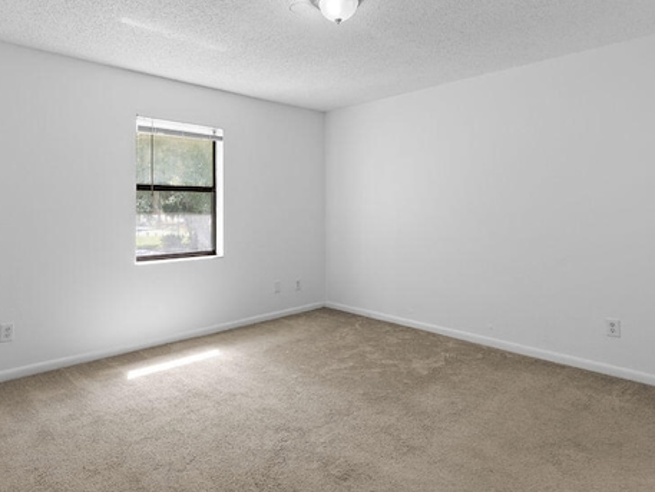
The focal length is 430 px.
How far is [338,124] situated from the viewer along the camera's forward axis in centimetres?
518

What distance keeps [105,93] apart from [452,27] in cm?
271

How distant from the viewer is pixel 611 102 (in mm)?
3353

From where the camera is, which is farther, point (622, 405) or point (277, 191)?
point (277, 191)

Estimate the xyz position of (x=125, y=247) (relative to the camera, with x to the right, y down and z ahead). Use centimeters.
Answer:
(-174, 1, 356)

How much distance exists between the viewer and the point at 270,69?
11.9 feet

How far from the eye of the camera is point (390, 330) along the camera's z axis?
14.8 ft

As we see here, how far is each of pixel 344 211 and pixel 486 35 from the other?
2.57 m

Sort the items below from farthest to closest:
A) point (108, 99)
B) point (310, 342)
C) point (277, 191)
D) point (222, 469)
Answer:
point (277, 191) → point (310, 342) → point (108, 99) → point (222, 469)

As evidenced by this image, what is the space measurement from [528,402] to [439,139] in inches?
97.9

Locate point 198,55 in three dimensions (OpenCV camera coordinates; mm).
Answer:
(-1011, -1489, 3212)

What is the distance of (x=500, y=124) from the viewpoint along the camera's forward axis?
3.92m

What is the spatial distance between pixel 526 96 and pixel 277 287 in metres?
3.06

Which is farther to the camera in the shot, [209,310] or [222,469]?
[209,310]

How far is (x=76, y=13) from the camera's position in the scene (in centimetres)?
244

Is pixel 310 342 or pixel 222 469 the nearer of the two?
pixel 222 469

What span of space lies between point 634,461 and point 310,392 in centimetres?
173

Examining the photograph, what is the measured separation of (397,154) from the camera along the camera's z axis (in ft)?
15.3

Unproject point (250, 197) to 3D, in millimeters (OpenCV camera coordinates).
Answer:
(-842, -528, 4545)

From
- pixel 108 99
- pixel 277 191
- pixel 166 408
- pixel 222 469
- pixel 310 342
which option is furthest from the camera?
pixel 277 191

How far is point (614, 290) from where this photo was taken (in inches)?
135

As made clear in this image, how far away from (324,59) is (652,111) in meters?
2.37

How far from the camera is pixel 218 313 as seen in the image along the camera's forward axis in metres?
4.32
